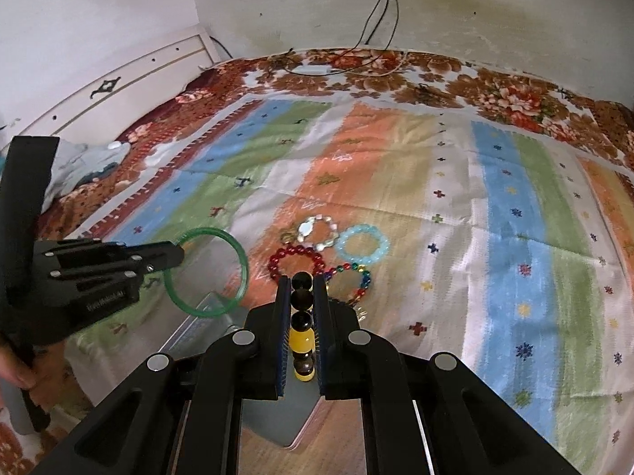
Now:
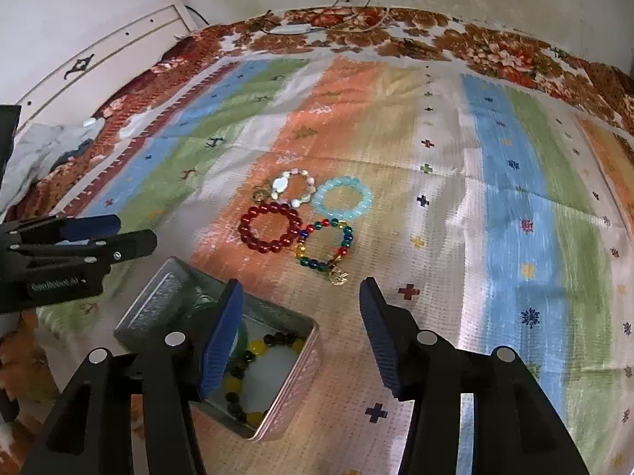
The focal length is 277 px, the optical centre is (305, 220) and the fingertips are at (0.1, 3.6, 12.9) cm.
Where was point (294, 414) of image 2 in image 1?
[315, 431]
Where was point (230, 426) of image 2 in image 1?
[264, 437]
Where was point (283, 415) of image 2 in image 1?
[308, 431]
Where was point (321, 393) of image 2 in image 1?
[340, 414]
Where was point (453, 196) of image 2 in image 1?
[460, 244]
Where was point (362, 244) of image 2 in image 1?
[379, 286]
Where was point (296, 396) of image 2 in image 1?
[319, 416]
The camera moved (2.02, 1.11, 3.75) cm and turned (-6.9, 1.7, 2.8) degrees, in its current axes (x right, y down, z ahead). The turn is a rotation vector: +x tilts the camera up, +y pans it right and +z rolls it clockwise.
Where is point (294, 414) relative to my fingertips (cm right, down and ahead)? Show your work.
Match in image 1: (315, 431)
Lens distortion: too large to triangulate
Estimated depth: about 16.9 cm
Right of the camera: about -0.9 cm
Down from the camera: about 14.5 cm
Offset = (right, down, depth) - fingertips = (-0.9, 14.5, 16.9) - (0.1, 3.6, 12.9) = (-1.0, 10.9, 4.0) cm
Is that point where the fingertips would close? no
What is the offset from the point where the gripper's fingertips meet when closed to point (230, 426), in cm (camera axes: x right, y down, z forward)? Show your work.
Match in image 1: (264, 437)
Lens distortion: too large to triangulate
Estimated depth: about 12.7 cm
Right of the camera: about -4.5 cm
Down from the camera: about 12.4 cm
Offset = (right, down, depth) - fingertips = (-4.5, 12.4, 12.7) - (0.1, 3.6, 12.9) = (-4.6, 8.8, -0.2) cm
Is that point where the fingertips would close? no
